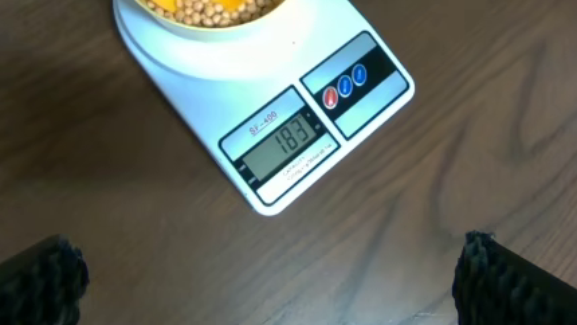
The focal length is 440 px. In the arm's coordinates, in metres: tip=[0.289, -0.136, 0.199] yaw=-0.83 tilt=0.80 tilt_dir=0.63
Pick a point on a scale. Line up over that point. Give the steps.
Scale: pixel (271, 97)
Spot straight below the gripper: (237, 263)
Gap right in the picture ~ 0.019 m
Gap up in the picture ~ 0.108 m
Picture right, in the arm's axes = (cos(yaw), sin(yaw)) = (cos(-0.83), sin(-0.83)) = (0.675, -0.738)
Picture up, in the arm's axes = (-sin(yaw), cos(yaw)) = (0.738, 0.675)
Move = gap right * picture right + gap up * picture up = 0.019 * (0.675, -0.738) + 0.108 * (0.738, 0.675) = (0.093, 0.059) m
New position = tip + move = (0.289, -0.136) + (0.093, 0.059) = (0.382, -0.077) m
Length of the move = sqrt(0.093**2 + 0.059**2) = 0.110 m
Lined up already (within 0.02 m)? 0.110 >= 0.02, so no
